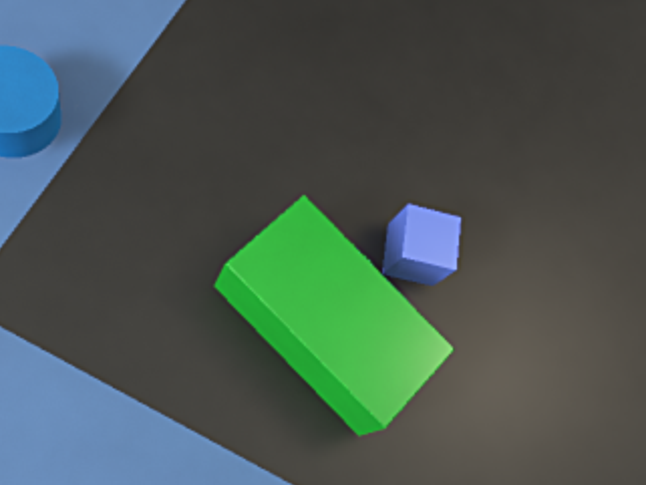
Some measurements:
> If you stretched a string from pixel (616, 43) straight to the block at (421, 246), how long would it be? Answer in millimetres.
244 mm
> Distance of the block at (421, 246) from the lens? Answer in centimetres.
38.3 cm
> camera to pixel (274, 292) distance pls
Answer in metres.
0.342 m
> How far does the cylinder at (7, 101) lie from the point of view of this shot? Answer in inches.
13.9 in
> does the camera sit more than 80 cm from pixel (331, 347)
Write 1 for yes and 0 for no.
0
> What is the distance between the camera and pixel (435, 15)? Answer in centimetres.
47.6 cm
